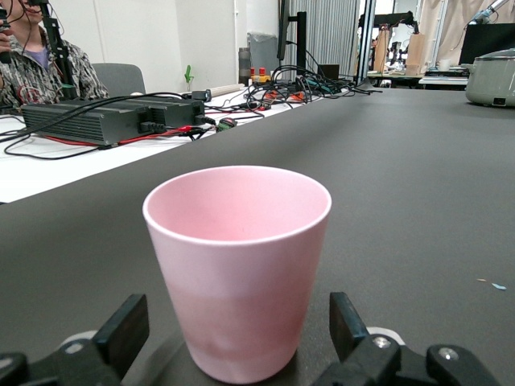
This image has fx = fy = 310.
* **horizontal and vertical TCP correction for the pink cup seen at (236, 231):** 0 cm to the left, 4 cm up
